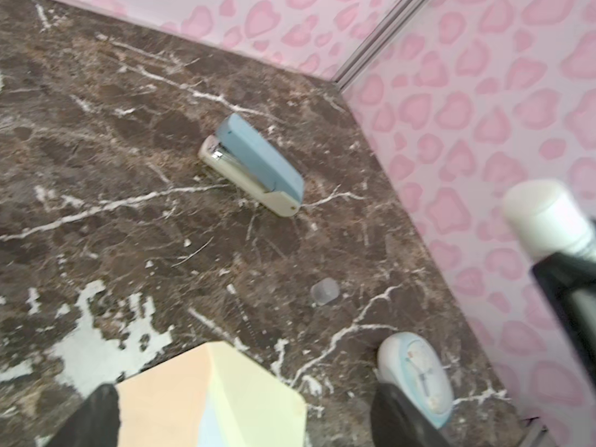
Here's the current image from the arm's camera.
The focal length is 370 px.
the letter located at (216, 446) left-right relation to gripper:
Left.
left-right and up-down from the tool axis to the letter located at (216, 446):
Left: 2.1 centimetres and down: 23.2 centimetres.
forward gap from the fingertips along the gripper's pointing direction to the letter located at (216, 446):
12.8 centimetres.
